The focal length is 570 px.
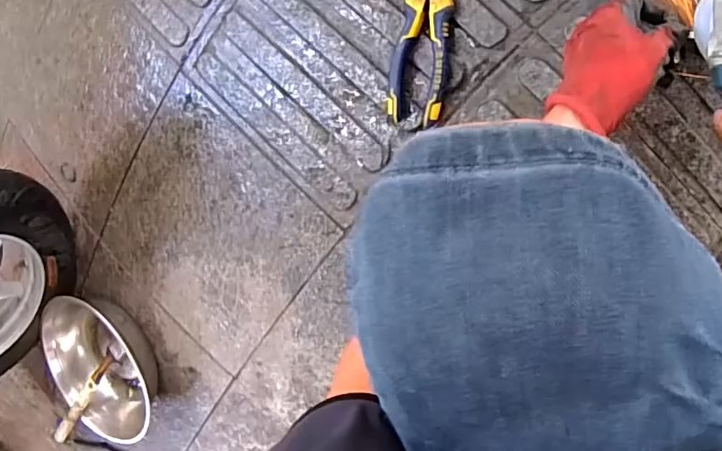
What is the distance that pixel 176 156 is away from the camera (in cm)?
70.7

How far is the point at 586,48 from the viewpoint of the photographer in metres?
0.383

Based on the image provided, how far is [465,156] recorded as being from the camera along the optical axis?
0.558 feet

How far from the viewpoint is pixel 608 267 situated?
141 millimetres

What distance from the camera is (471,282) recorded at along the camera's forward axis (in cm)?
15.2

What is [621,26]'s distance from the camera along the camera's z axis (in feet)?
1.212

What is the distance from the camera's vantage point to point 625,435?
16.6cm

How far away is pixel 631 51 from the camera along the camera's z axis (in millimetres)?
361

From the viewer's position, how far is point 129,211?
2.509 ft
